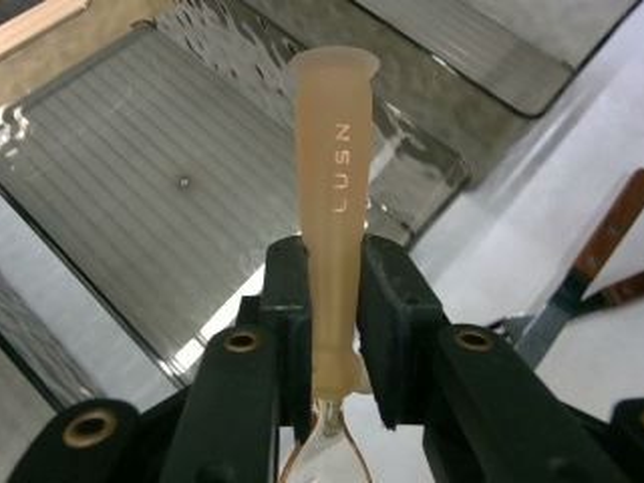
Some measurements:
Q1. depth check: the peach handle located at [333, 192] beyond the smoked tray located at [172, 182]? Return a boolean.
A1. false

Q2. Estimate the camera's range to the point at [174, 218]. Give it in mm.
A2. 254 mm

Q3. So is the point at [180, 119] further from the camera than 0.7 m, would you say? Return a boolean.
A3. false

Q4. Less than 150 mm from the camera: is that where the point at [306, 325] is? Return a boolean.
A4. true

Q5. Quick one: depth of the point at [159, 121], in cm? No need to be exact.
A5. 28 cm

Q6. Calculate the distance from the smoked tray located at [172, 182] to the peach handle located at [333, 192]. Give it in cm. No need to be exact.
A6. 21 cm

